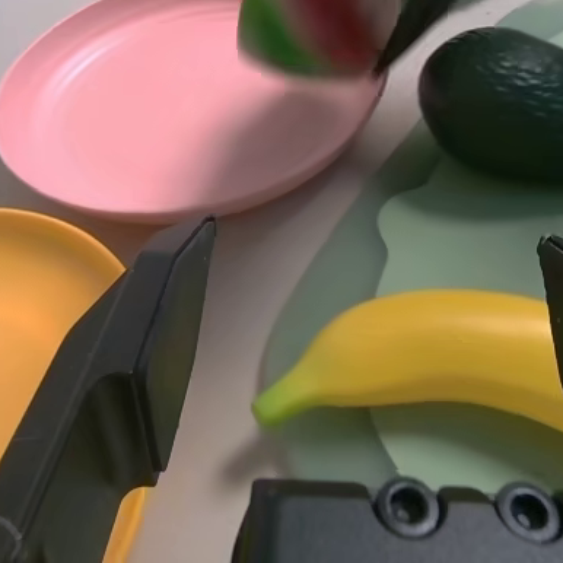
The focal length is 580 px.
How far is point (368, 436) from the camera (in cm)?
18.4
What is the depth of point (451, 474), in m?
0.172
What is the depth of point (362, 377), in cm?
16.3
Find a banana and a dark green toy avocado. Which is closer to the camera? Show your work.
Banana: pixel (479, 347), depth ≈ 16.0 cm
Dark green toy avocado: pixel (514, 104), depth ≈ 20.7 cm
Compare the depths: 16.0 < 20.7
Answer: banana
